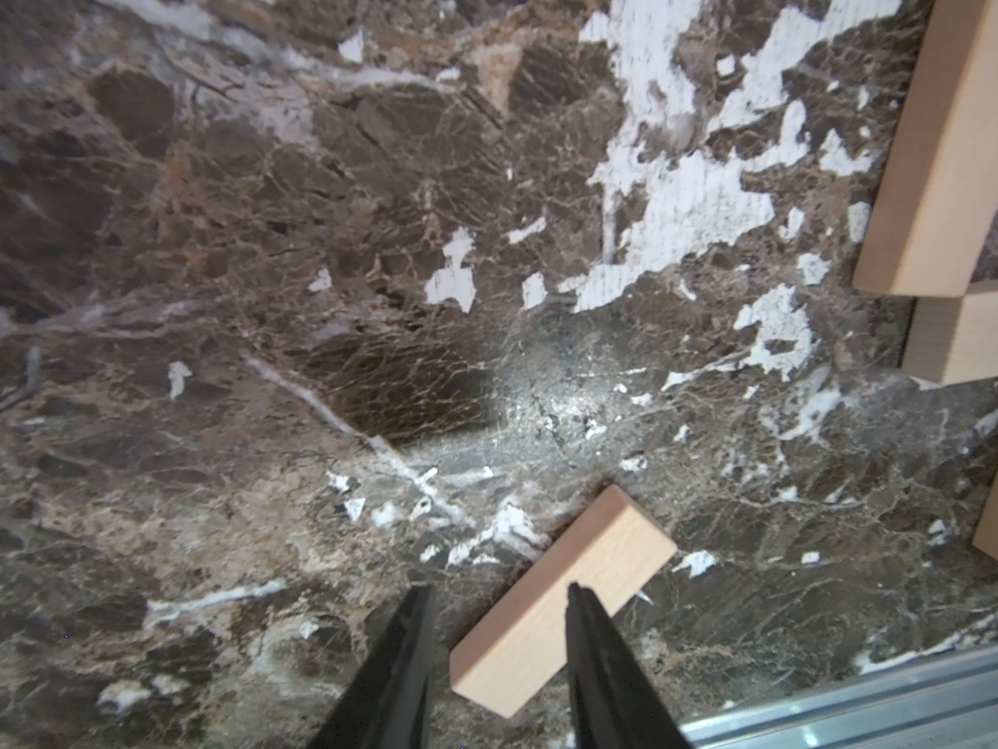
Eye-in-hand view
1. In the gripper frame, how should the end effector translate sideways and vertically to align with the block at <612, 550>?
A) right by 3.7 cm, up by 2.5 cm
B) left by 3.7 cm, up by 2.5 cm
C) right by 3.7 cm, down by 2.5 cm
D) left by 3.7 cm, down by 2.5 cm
C)
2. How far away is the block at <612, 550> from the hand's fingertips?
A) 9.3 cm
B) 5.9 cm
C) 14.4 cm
B)
